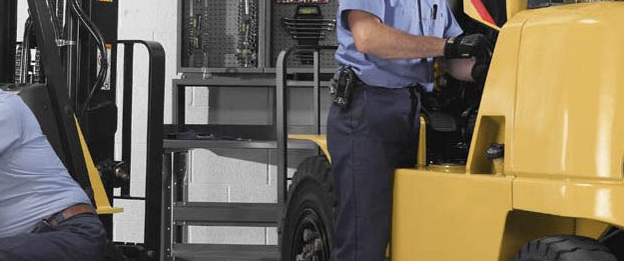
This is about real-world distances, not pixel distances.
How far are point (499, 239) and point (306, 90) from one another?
587cm

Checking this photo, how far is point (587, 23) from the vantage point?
369cm

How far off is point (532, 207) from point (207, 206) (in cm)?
527

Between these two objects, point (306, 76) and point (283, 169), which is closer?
point (283, 169)

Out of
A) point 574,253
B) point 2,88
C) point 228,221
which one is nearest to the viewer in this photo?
point 574,253

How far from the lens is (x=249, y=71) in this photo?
9.56m

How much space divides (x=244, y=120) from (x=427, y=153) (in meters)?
4.90

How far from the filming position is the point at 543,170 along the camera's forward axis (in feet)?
12.6

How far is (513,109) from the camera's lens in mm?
4050

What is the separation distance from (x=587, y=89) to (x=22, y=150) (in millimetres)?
2564

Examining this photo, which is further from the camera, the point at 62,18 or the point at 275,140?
the point at 275,140

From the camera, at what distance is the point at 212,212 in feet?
29.4

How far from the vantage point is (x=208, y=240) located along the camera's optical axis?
32.6ft

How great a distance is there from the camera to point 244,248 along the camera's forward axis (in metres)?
8.99

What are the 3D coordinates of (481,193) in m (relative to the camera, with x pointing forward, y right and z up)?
(4.23, 0.54, -0.20)

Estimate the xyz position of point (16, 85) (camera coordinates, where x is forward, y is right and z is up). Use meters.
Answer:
(6.13, -1.40, 0.21)

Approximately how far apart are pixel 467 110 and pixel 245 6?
4.64 m

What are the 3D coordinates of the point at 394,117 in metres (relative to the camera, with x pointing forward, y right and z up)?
(5.00, 0.31, 0.05)

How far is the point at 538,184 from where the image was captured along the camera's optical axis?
3.85 meters

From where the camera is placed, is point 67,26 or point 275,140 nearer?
point 67,26

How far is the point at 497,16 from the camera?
176 inches

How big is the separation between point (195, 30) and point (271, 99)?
0.81 metres

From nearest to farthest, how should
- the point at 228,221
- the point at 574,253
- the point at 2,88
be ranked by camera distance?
the point at 574,253 → the point at 2,88 → the point at 228,221
